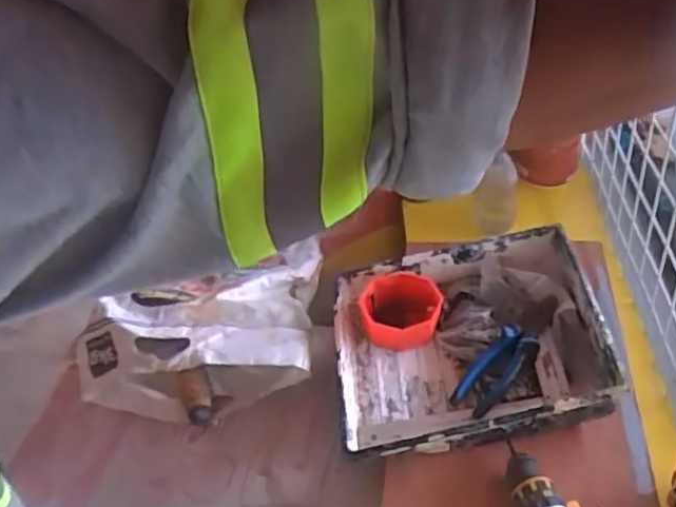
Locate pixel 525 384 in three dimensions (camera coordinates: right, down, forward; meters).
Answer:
(0.235, 0.164, 0.784)

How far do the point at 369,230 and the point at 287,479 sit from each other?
19.02 inches

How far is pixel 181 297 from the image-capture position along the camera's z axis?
0.924 m

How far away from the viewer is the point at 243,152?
21.1 centimetres

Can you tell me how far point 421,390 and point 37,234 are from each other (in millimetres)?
621

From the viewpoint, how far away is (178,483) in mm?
826

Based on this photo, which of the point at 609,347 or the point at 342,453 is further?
the point at 342,453

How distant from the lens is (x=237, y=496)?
80.6 centimetres

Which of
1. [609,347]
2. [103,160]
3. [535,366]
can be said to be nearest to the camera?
[103,160]

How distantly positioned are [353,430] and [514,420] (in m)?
0.183

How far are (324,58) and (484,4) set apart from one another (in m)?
0.047

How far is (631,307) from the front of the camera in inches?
34.61

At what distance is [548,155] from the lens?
1028 mm

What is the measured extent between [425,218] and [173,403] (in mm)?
475

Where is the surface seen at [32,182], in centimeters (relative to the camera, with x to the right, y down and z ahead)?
(-8.5, -2.0, 21.0)

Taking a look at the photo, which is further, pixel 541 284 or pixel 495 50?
pixel 541 284

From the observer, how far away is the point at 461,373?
0.808 m

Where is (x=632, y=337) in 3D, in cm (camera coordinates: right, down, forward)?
(41.6, 11.9, 86.1)

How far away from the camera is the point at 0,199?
0.214 meters

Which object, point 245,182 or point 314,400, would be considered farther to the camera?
point 314,400

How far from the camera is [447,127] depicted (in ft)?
0.613

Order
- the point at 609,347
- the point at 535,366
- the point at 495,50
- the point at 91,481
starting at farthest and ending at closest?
the point at 91,481
the point at 535,366
the point at 609,347
the point at 495,50
